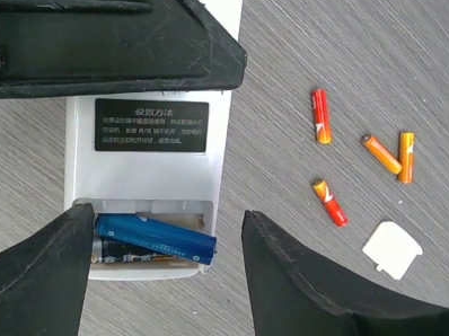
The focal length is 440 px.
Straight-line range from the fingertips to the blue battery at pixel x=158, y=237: 0.007 metres.
